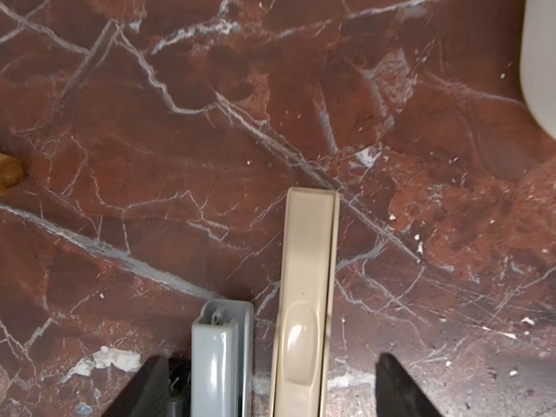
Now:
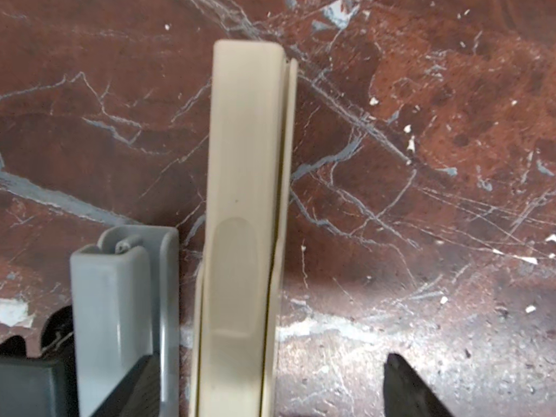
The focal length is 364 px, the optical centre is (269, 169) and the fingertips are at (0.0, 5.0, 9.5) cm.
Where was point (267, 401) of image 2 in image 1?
out of view
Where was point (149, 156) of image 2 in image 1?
[233, 250]
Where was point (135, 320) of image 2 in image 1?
[231, 374]
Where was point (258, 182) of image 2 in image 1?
[318, 281]
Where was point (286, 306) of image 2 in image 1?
[331, 364]
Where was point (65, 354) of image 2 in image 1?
[182, 395]
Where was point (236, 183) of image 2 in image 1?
[303, 282]
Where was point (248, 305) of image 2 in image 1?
[310, 365]
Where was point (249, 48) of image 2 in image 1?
[312, 198]
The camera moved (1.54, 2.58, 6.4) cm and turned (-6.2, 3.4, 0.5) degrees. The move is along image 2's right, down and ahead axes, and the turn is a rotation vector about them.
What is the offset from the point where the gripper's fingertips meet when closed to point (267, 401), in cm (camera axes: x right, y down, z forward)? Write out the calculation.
In image 1: out of view, so can't triangulate
Depth by eye ≈ 11.5 cm
Right of the camera ≈ -0.1 cm
Down from the camera ≈ 6.9 cm
From the fingertips = (right, down, depth) - fingertips = (-0.1, 6.9, 11.5) - (0.0, 5.0, 9.5) = (-0.1, 1.9, 2.0) cm
Between the fingers? no
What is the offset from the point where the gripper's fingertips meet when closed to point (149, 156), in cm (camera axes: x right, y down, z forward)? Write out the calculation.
In image 1: (233, 250)
Lens distortion: small
Corrected for the turn = (233, 250) rotated by (6.2, -3.4, -0.5) degrees = (212, 210)
Shift in x = 212 - 149 = 63 px
Pixels from centre = 212 - 269 = -57 px
Depth = (focal length · move right - pixels from centre · move ahead) / shift = (364 · 1.54 - (-57) · 6.4) / 63 = (560.56 - (-364.8)) / 63 = 925.36 / 63 = 14.7 cm
Right of the camera = (x - centre x) · depth / focal length = (149 - 269) · 14.7 / 364 = -4.8 cm
Down from the camera = (y - centre y) · depth / focal length = (156 - 169) · 14.7 / 364 = -0.5 cm
From the fingertips = (right, down, depth) - fingertips = (-4.8, -0.5, 14.7) - (0.0, 5.0, 9.5) = (-4.8, -5.5, 5.2) cm
Between the fingers? no
